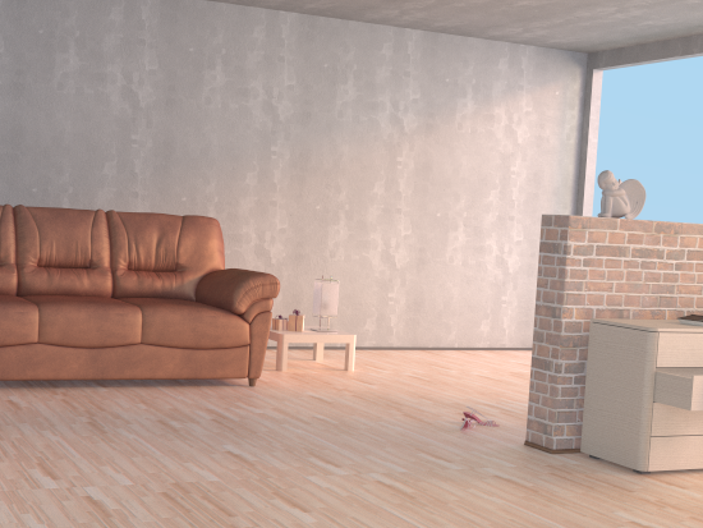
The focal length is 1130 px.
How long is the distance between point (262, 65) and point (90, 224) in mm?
2116

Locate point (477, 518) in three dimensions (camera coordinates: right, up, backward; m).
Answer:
(0.42, -0.86, -3.83)

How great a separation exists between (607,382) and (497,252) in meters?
4.39

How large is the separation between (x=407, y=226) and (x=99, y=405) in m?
3.85

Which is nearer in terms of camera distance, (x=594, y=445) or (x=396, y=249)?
(x=594, y=445)

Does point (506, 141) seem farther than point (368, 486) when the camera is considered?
Yes

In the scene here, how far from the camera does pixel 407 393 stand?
21.7 ft

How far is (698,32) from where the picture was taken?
27.3ft

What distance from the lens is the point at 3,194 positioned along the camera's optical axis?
7441mm

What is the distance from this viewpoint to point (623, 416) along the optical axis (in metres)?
4.81

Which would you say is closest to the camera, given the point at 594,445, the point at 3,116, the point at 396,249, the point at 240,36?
the point at 594,445

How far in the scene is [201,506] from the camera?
3735 mm

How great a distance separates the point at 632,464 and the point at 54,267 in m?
3.57

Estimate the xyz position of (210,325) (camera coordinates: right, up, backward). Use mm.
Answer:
(-788, -343, -6285)

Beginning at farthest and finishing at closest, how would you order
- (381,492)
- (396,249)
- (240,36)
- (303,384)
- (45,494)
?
(396,249)
(240,36)
(303,384)
(381,492)
(45,494)

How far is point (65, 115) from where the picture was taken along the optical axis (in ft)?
24.9

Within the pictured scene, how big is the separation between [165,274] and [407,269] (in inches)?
99.9

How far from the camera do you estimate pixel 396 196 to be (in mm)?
8790

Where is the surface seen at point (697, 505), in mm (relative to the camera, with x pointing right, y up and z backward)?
(1278, -896, -4233)

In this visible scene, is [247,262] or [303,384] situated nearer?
[303,384]

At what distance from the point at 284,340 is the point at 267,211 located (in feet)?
4.69

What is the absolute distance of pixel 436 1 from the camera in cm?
767

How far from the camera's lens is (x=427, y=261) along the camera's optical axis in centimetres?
895
